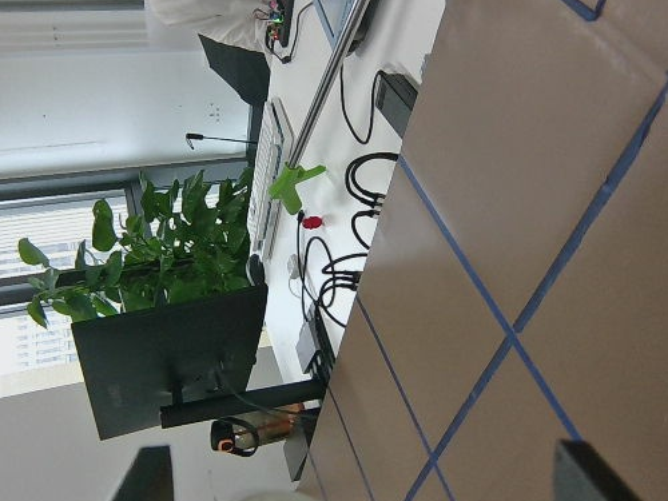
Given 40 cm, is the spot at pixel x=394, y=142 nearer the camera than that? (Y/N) N
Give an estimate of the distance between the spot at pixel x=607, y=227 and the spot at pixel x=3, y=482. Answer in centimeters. 250.0 cm
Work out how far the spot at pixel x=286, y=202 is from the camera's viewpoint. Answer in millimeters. 1098 mm
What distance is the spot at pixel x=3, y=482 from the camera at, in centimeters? 228.4 cm
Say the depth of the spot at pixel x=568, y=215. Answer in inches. 17.5 in
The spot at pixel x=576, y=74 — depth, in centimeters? 41.6 cm
